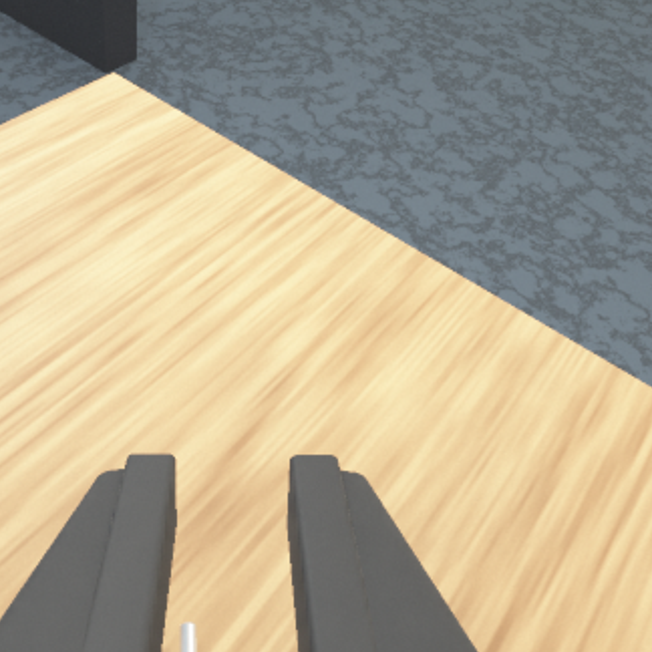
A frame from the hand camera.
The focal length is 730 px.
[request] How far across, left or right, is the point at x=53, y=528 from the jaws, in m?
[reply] 0.055 left
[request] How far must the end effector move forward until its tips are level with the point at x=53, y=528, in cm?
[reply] 10.2
